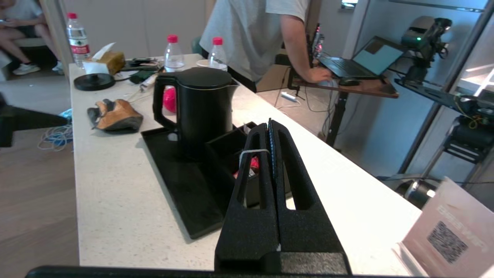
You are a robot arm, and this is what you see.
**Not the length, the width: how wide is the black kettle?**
0.193 m

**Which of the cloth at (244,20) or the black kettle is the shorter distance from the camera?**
the black kettle

